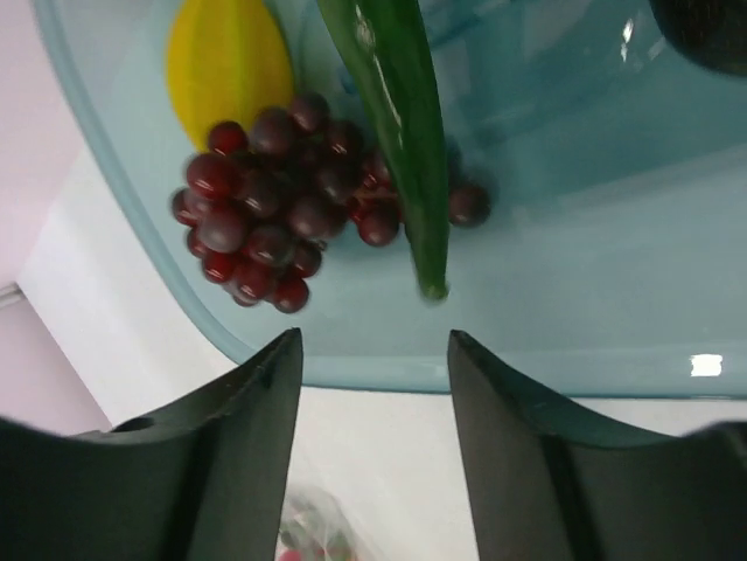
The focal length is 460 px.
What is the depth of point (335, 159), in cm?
23.1
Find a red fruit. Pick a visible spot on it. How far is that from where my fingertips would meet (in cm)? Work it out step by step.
Where the fingertips would meet: at (373, 328), depth ≈ 14.9 cm
Red fruit: at (227, 139), depth ≈ 22.5 cm
Forward = object depth − fingertip depth = 22.5 − 14.9 = 7.6 cm
Right of the fingertips ≈ -7.3 cm
Down from the fingertips ≈ -8.5 cm
Straight-line distance = √(forward² + right² + down²) = √(7.6² + (-7.3)² + (-8.5)²) = 13.5 cm
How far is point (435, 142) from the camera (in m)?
0.175
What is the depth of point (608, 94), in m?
0.184
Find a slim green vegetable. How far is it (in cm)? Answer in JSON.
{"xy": [379, 40], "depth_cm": 15.5}
